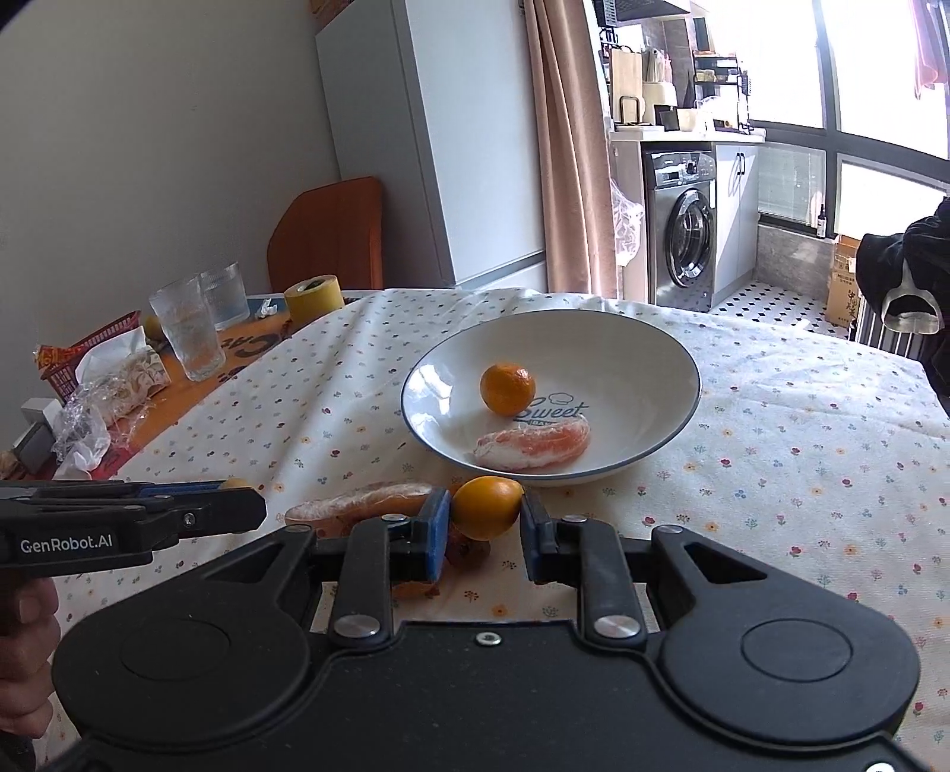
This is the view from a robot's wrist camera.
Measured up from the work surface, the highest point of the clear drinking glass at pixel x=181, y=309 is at 11.4 centimeters.
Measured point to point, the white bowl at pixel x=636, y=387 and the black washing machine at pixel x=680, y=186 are 159.5 centimeters apart.
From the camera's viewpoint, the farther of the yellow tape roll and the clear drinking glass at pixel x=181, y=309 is the yellow tape roll.
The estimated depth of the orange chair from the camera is 111.9 centimeters.
